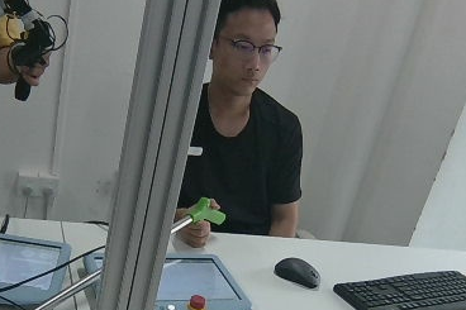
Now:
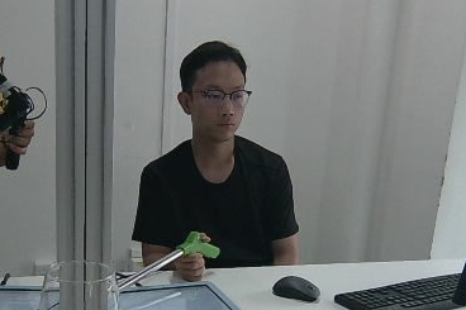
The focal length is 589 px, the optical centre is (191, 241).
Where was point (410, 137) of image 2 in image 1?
[422, 104]
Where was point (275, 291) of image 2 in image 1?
[276, 271]
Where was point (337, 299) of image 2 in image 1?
[336, 289]
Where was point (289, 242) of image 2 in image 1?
[290, 208]
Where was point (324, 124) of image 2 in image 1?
[335, 71]
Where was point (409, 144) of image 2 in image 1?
[419, 112]
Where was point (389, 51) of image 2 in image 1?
[419, 8]
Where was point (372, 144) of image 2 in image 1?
[381, 103]
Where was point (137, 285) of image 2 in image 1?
hidden
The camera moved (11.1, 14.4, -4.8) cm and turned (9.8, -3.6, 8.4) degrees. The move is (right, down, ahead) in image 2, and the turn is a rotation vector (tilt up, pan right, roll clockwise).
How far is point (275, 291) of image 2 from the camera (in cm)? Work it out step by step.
In image 1: (276, 271)
Lens distortion: small
Corrected for the turn = (276, 271) rotated by (-9.8, 3.6, -8.4) degrees = (328, 358)
Disparity in y = 358 - 291 = 67 px
Pixels from centre = 358 - 241 = 117 px
Depth = (focal length * move down - pixels from centre * move ahead) / disparity = (589 * 14.4 - 117 * (-4.8)) / 67 = (8481.6 - (-561.6)) / 67 = 9043.2 / 67 = 135.0 cm
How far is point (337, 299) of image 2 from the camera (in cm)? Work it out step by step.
In image 1: (336, 289)
Lens distortion: small
Corrected for the turn = (336, 289) rotated by (-9.8, 3.6, -8.4) degrees = (394, 369)
Disparity in y = 369 - 299 = 70 px
Pixels from centre = 369 - 241 = 128 px
Depth = (focal length * move down - pixels from centre * move ahead) / disparity = (589 * 14.4 - 128 * (-4.8)) / 70 = (8481.6 - (-614.4)) / 70 = 9096 / 70 = 129.9 cm
